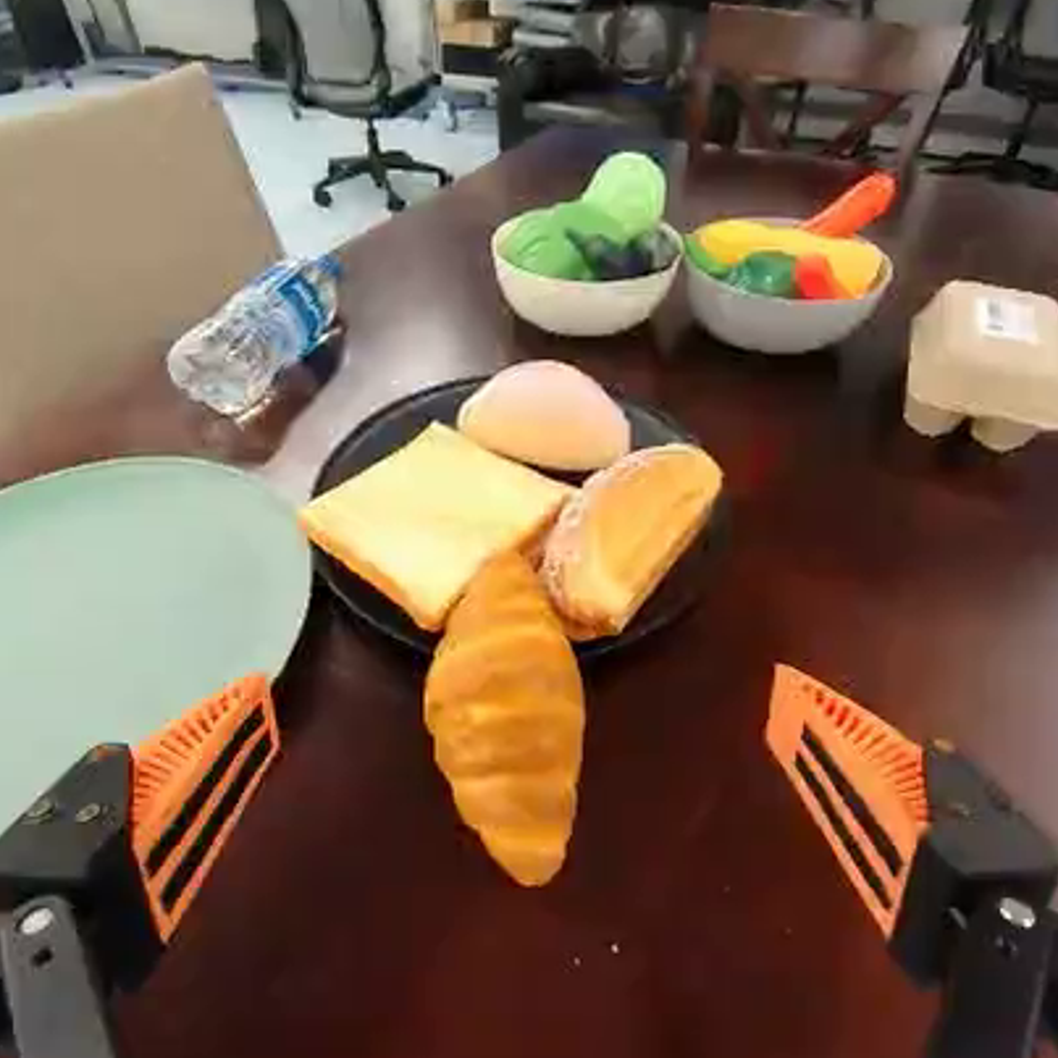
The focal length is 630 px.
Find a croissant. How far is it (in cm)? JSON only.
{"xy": [510, 749], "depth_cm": 24.4}
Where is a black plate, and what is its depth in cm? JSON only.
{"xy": [673, 597], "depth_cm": 33.9}
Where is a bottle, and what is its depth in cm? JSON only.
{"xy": [253, 339], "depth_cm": 46.9}
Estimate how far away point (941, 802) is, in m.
0.118
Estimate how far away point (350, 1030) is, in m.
0.219
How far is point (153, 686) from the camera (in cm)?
30.9
